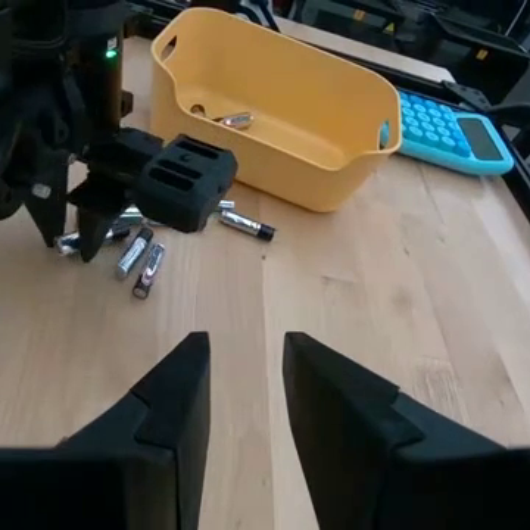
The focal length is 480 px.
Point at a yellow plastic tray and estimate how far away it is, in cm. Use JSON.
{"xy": [234, 68], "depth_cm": 47.1}
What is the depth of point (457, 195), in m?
0.493
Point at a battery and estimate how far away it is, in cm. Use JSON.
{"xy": [136, 249], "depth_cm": 31.9}
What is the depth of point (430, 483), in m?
0.050
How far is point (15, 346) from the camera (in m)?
0.261
